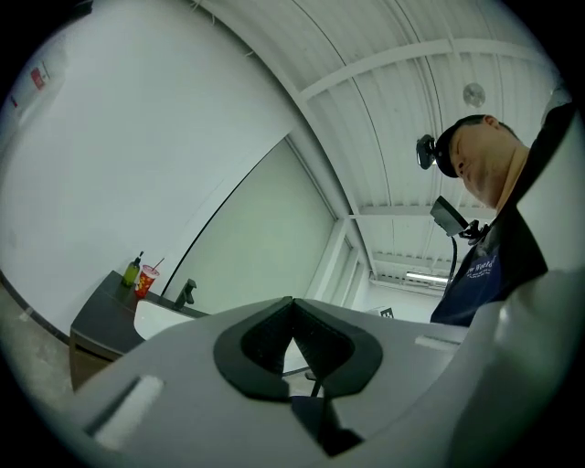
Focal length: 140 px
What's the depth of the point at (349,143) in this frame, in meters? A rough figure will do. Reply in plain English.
Seen from the camera, the point at (349,143) lies at a depth of 1.40 m.
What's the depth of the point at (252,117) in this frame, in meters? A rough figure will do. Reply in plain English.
Seen from the camera, the point at (252,117) lies at a depth of 0.91 m.
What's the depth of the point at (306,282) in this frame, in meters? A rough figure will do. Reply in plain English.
Seen from the camera, the point at (306,282) lies at a depth of 1.74 m.
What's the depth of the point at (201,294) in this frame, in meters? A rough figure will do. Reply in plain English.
Seen from the camera, the point at (201,294) lies at a depth of 0.83 m.
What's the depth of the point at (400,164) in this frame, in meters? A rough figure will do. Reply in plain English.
Seen from the camera, the point at (400,164) lies at a depth of 1.28 m.
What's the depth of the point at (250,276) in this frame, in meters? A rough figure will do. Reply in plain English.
Seen from the camera, the point at (250,276) lies at a depth of 1.14 m.
